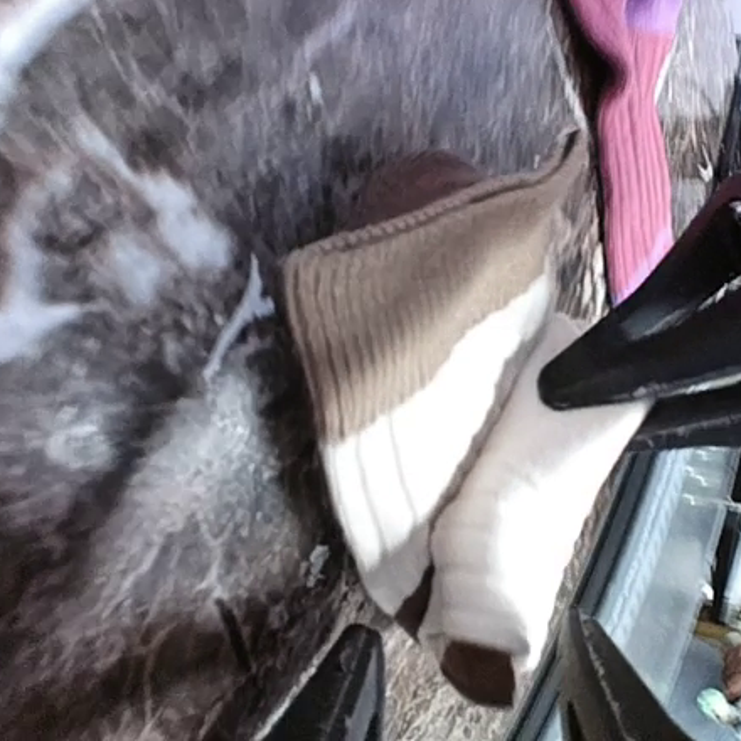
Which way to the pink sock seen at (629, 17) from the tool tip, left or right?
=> right
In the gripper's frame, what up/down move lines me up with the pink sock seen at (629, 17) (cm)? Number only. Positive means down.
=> -11.7
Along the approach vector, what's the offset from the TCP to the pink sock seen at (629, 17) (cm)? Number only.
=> 15.4
